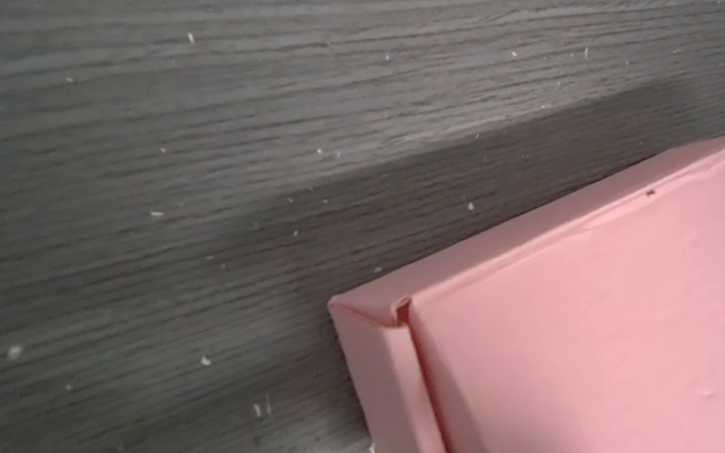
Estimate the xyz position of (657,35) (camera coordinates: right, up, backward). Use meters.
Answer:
(0.117, 0.071, -0.198)

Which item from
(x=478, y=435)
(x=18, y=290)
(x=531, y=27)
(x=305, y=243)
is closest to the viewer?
(x=478, y=435)

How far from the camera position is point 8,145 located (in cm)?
12.1

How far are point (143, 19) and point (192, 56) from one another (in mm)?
12

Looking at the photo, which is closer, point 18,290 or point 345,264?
point 18,290

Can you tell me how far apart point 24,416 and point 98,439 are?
14 mm

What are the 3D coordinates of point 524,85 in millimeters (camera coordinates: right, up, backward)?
(55, 44, -172)

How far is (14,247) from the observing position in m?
0.12

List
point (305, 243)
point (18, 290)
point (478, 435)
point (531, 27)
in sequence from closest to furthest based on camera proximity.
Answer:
point (478, 435) → point (18, 290) → point (305, 243) → point (531, 27)

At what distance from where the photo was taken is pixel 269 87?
0.463ft

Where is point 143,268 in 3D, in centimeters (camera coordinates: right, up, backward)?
(-4.8, -0.9, -12.9)

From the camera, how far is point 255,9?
0.461 feet

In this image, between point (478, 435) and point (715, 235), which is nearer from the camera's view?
point (478, 435)

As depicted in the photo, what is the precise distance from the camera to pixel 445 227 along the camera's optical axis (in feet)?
0.52

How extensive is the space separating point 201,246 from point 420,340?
0.06m

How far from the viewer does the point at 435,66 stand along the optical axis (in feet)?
0.52

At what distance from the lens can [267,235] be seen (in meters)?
0.14

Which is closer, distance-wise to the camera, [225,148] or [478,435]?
[478,435]

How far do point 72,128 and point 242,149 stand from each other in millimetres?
34

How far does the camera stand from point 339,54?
149 millimetres

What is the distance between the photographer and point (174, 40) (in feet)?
0.44

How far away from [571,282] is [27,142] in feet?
0.39

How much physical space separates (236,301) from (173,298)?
0.045ft
